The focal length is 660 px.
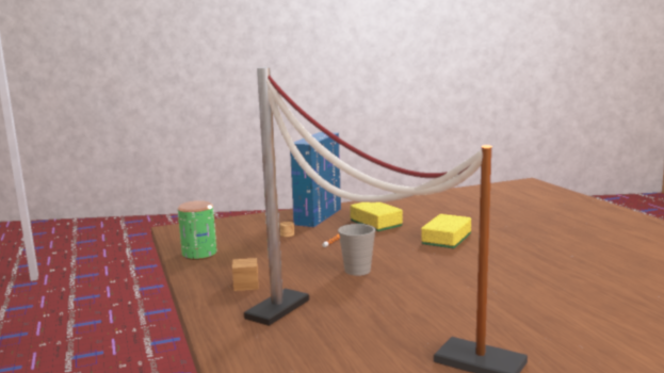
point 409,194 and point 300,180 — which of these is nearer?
point 409,194

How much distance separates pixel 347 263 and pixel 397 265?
0.107 m

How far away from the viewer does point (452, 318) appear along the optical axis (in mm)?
1065

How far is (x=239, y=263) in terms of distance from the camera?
3.953ft

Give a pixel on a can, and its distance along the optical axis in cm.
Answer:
(197, 229), 134.0 cm

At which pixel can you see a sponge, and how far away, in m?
[376,215], 1.499 m

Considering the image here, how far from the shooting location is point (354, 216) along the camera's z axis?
5.171ft

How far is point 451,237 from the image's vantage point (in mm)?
1377

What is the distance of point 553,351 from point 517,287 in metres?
0.233

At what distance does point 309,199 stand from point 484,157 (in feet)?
2.416

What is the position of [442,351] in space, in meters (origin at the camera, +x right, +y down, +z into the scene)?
(0.155, 0.231, 0.930)

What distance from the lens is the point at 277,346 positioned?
983 millimetres

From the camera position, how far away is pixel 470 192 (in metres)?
1.816

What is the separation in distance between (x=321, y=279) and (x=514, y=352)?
418 millimetres

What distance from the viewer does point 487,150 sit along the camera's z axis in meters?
0.844

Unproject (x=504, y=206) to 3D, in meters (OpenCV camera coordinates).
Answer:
(0.431, 0.050, 1.676)

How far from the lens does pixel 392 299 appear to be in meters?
1.139

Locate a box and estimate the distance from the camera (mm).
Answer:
[307,191], 1535 mm

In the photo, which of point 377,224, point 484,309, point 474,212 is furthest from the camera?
point 474,212
